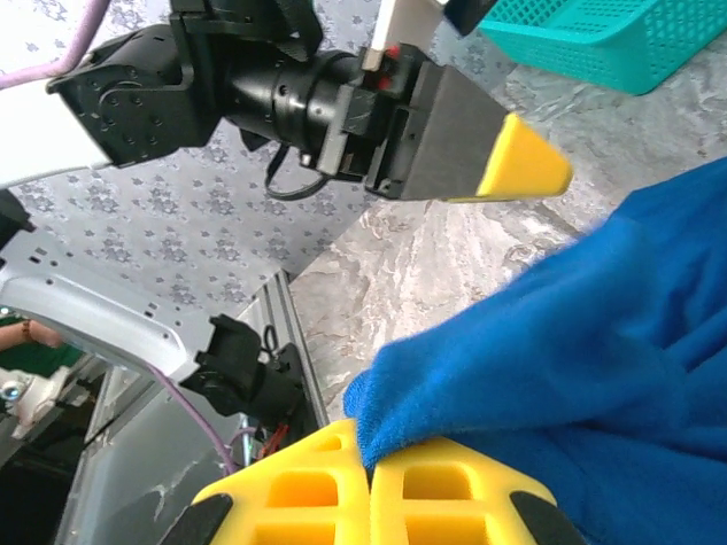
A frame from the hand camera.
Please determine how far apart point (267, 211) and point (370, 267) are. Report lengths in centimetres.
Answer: 23.5 cm.
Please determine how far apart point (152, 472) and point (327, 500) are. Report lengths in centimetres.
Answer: 75.3 cm.
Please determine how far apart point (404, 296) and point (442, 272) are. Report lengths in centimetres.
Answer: 5.5 cm.
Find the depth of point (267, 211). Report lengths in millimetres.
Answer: 757 mm.
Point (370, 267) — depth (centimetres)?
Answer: 62.9 cm.
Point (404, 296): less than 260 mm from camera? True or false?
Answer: False.
